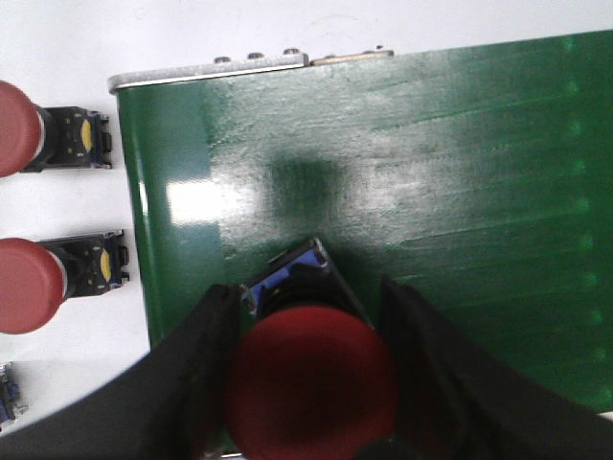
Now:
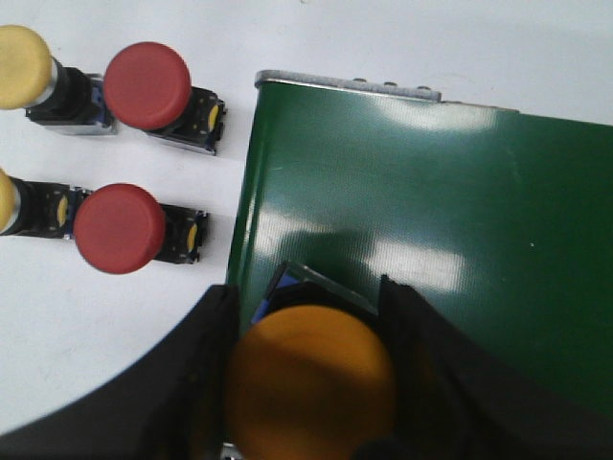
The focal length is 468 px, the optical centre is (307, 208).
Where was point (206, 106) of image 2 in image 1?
[74, 126]
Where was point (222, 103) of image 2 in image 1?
[96, 113]
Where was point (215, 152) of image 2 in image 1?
[110, 166]
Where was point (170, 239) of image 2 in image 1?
[80, 275]
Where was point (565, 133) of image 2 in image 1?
[442, 62]
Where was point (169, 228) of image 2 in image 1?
[72, 267]
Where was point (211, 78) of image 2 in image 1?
[80, 87]
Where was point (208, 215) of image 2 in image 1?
[124, 231]
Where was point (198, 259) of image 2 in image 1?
[128, 278]
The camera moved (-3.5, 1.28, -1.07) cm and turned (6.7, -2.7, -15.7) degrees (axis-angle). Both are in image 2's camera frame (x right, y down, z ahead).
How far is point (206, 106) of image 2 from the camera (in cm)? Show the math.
Same point in image 1: (74, 126)
Lens distortion: small
Corrected for the turn = (74, 126) rotated by (-6.7, 2.7, 15.7) degrees = (127, 128)
Shift in x = 127 − 206 = -79 px
Pixels from centre = 127 − 307 = -180 px
Depth = (focal length × move right − pixels from centre × move ahead) / shift = (468 × (-3.5) − (-180) × (-1.07)) / (-79) = (-1638 − 192.6) / (-79) = -1830.6 / (-79) = 23.2 cm
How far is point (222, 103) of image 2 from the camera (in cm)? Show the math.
Same point in image 1: (96, 113)
Lens distortion: small
Corrected for the turn = (96, 113) rotated by (-6.7, 2.7, 15.7) degrees = (151, 121)
Shift in x = 151 − 222 = -71 px
Pixels from centre = 151 − 307 = -156 px
Depth = (focal length × move right − pixels from centre × move ahead) / shift = (468 × (-3.5) − (-156) × (-1.07)) / (-71) = (-1638 − 166.92) / (-71) = -1804.92 / (-71) = 25.4 cm
